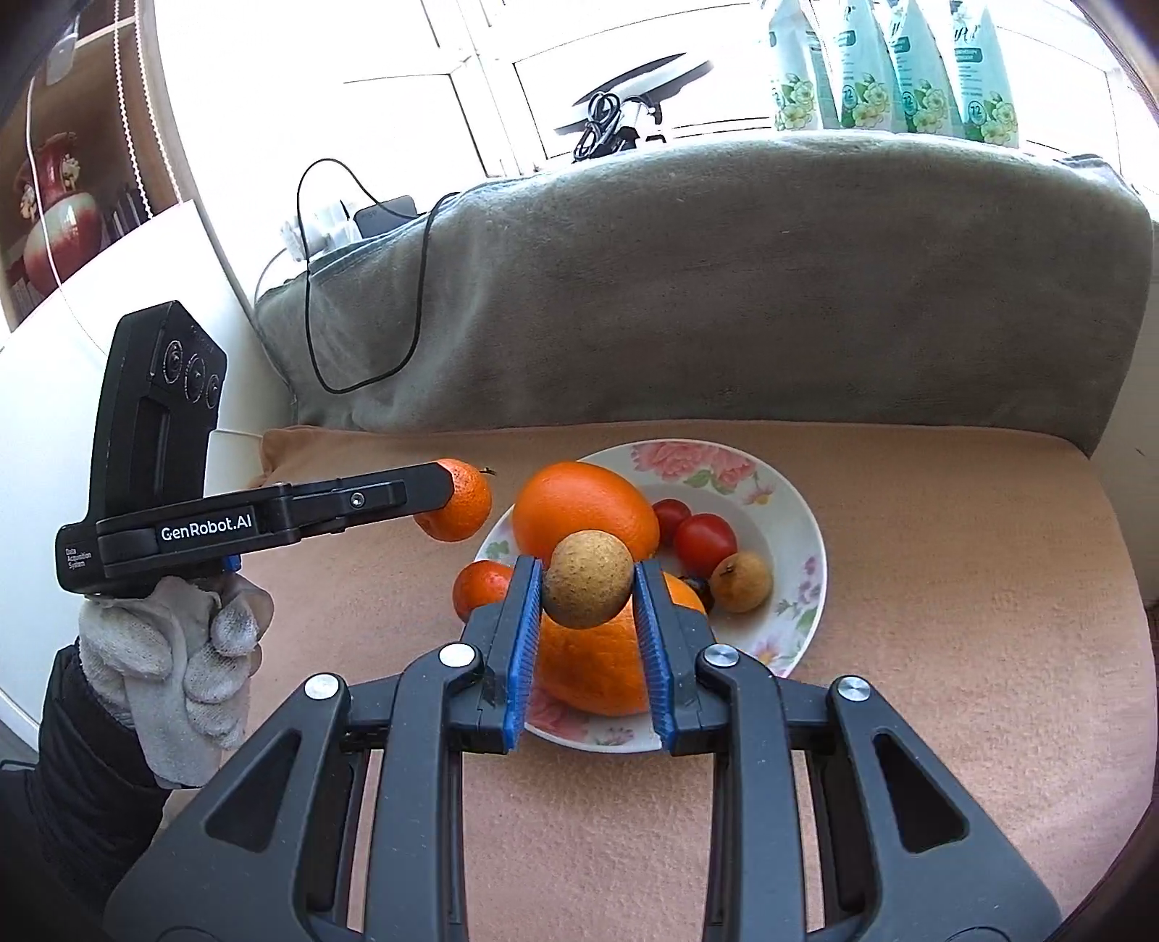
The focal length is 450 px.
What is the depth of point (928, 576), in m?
0.167
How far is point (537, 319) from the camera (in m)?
0.265
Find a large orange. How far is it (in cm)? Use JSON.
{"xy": [569, 498], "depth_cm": 20.4}
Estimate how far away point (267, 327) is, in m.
0.420
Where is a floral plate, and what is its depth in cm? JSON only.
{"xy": [714, 479], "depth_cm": 24.2}
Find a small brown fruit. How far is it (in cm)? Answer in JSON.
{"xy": [742, 580], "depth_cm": 17.7}
